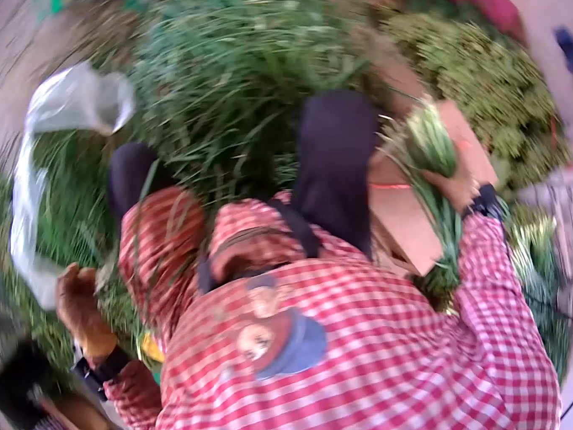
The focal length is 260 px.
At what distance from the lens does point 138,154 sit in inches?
13.54

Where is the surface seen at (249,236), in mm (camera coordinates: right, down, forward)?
(-45, 26, 313)

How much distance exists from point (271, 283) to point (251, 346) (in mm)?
67

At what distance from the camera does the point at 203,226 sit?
1.404ft

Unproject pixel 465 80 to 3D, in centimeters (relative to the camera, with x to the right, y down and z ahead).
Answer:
(58.7, -46.7, 64.0)

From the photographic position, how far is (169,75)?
0.458 metres

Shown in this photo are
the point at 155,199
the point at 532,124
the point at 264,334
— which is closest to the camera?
the point at 264,334

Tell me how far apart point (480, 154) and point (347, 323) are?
2.065ft

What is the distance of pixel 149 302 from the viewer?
0.385m

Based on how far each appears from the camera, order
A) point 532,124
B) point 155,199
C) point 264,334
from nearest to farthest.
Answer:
point 264,334, point 155,199, point 532,124

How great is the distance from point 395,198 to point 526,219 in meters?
0.639

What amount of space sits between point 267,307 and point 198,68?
1.466 feet

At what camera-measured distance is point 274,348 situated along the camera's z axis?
180mm

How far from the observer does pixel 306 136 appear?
0.352 metres

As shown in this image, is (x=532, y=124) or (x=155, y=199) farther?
(x=532, y=124)

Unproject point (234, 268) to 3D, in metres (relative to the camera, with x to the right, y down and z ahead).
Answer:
(-0.065, 0.065, 0.310)

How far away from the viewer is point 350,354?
160 mm

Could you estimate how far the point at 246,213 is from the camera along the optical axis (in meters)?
0.354

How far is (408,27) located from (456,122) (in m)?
0.441

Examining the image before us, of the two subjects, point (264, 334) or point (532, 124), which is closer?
point (264, 334)

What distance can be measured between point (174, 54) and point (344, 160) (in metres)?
0.440

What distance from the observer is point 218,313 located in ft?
0.738
